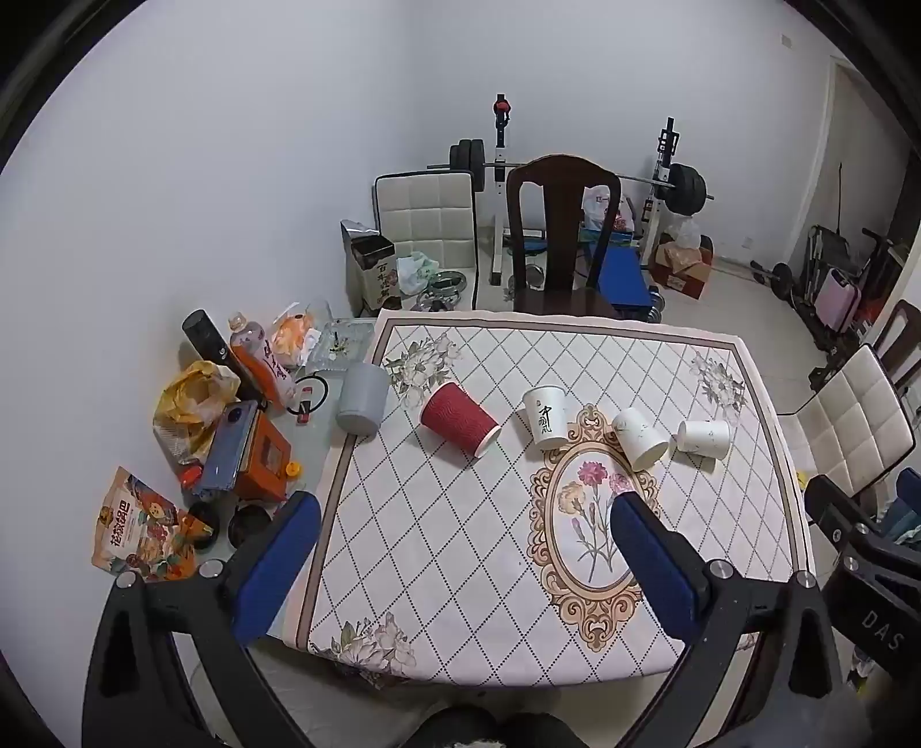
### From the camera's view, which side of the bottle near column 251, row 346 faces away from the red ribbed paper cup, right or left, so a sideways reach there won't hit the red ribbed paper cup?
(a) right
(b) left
(b)

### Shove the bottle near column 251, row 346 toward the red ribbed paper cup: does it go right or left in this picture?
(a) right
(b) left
(a)

